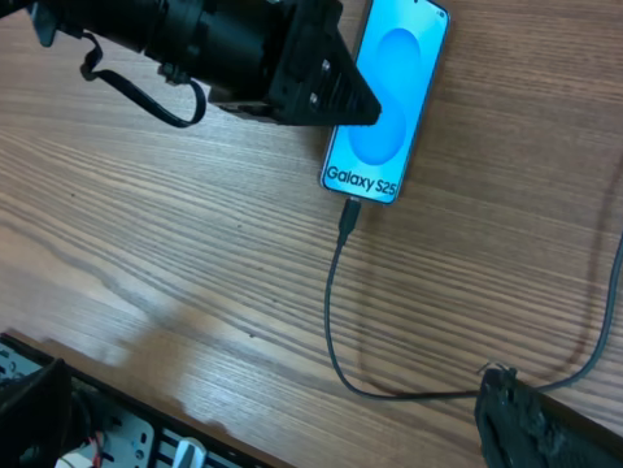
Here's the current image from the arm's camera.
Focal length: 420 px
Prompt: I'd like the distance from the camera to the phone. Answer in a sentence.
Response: It's about 0.299 m away.

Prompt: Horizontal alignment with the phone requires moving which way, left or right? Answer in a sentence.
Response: Pretty sure it's right.

